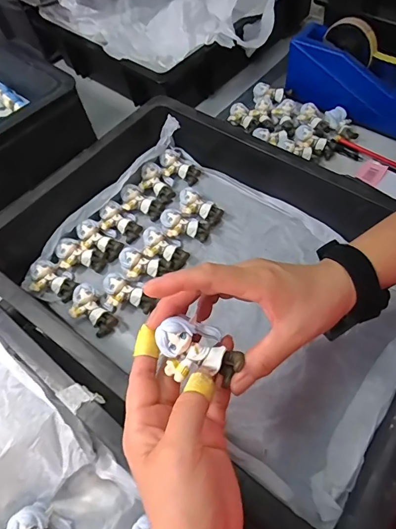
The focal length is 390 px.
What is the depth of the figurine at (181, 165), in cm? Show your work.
Endpoints: (162, 153), (195, 183)
Real span ≈ 6.2 cm
Span in pixels = √((195 − 162)² + (183 − 153)²) = 45 px
Distance = focal length × real span ÷ span in pixels = 390 × 6.2 ÷ 45 = 53.7 cm
